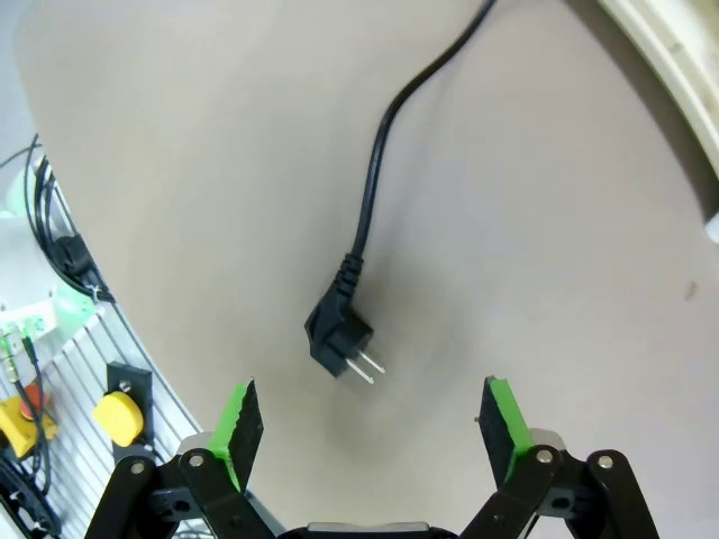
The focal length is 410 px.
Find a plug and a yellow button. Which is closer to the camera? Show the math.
Plug: at (338, 334), depth ≈ 22.3 cm
Yellow button: at (116, 412), depth ≈ 38.8 cm
Compare the depths: 22.3 < 38.8
Closer to the camera: plug
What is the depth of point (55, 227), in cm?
40.5
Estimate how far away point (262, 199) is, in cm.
25.0
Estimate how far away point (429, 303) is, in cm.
24.8
